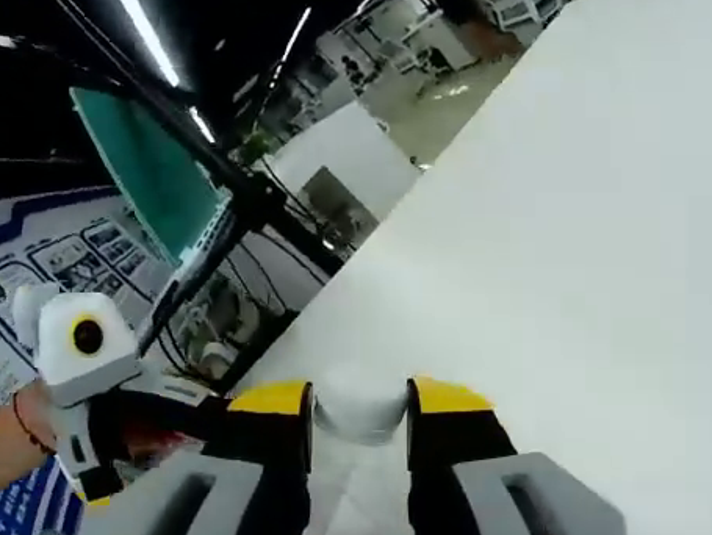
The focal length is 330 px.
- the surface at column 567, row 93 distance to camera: 11.3 in.
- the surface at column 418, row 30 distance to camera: 131.8 in.
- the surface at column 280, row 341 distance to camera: 16.2 in.
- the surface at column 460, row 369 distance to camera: 8.0 in.
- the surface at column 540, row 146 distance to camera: 10.9 in.
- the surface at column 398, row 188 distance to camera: 75.5 in.
